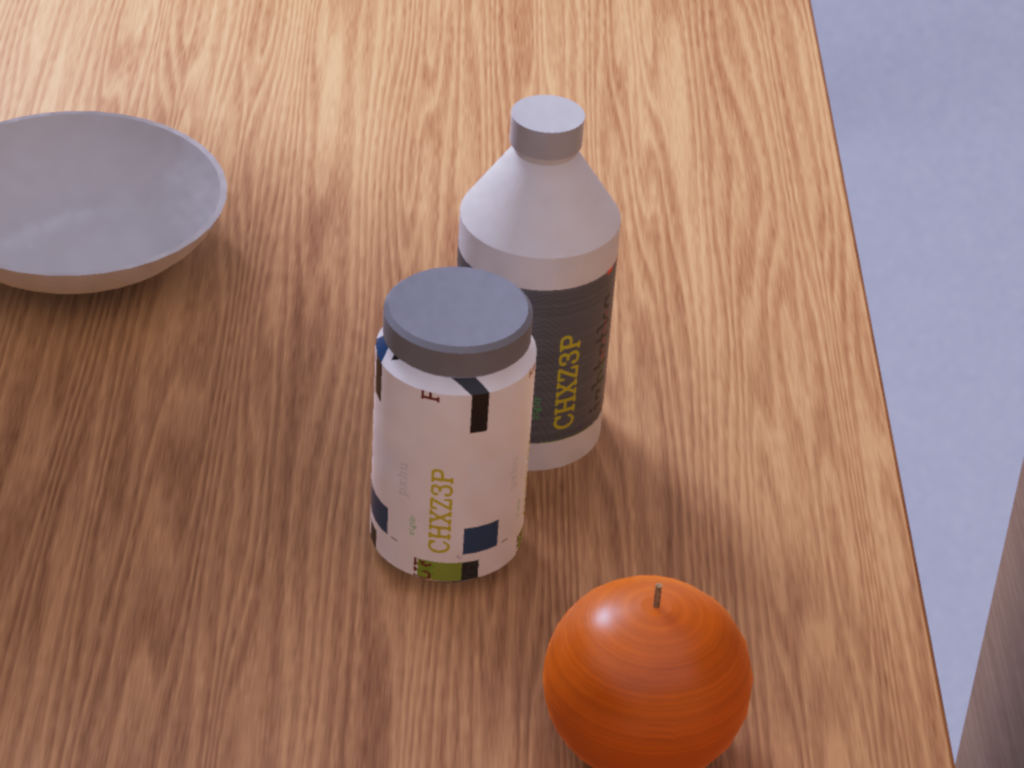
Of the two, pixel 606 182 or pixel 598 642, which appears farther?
pixel 606 182

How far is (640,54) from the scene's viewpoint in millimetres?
1413

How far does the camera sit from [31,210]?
1246 mm

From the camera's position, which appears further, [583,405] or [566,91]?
[566,91]

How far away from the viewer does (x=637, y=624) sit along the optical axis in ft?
3.051

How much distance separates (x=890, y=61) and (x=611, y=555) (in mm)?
2174

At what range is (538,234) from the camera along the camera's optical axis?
1.046 m

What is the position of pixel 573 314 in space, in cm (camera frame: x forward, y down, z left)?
(106.7, -2.9, -2.6)

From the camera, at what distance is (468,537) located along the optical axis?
3.377 ft

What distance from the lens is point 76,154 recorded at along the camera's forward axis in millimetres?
1266

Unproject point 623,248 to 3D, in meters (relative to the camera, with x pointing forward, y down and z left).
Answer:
(1.256, -0.066, -0.054)

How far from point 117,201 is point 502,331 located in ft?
1.103

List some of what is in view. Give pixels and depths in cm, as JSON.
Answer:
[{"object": "bowl", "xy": [100, 200], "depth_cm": 125.7}, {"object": "jar", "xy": [452, 423], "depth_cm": 99.4}]

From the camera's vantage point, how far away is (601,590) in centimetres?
95.2

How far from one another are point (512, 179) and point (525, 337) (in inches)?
3.39

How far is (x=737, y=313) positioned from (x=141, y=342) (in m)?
0.280

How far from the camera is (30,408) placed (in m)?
1.127
